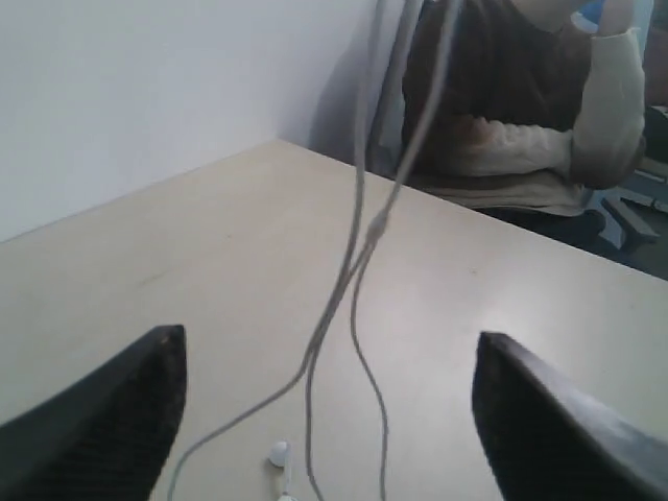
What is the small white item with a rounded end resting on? The pale tabletop.
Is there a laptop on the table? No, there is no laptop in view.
Depth order question: does the spot at column 337, row 213 come after the spot at column 537, row 394 going away from the camera? yes
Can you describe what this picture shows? A close view of a pale tabletop with cords hanging in front of it, a small white item near the bottom, two blurry dark gripper fingers at the lower edges, and dark and light fabric-like things in the background.
Could you estimate how far the spot at column 17, row 324 is from the camera (centimeters)? No need to be exact. Digits only. 42
Please report the distance between the lens and the point at column 522, row 104. Give it in centimeters. No need to be exact. Digits only. 101
